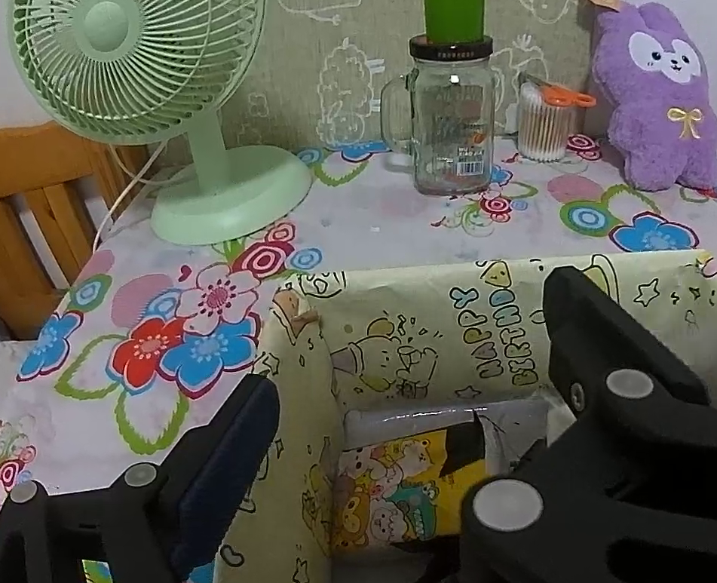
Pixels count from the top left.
The vector from the cotton-swab pot at column 543, row 118 to the point at column 294, row 137 has a length of 29 centimeters.
The distance between the lens and the green desk fan at column 147, row 43 is 25 centimeters.
From the viewpoint of this photo, the cotton-swab pot at column 543, row 118 is 41 centimeters away.
The range from the camera to the purple plush bunny at column 659, row 110 is 35 centimeters.
Subtracting the depth of the yellow cartoon-print box at column 433, row 329 from that of the point at column 50, row 299 gives 49 centimeters.
Comparing the point at column 274, row 461 with the cartoon-print packet at column 396, row 488, the object at greater depth is the cartoon-print packet at column 396, row 488.
As the crow flies, the green desk fan at column 147, row 43 to the yellow cartoon-print box at column 433, row 329 is 26 centimeters.
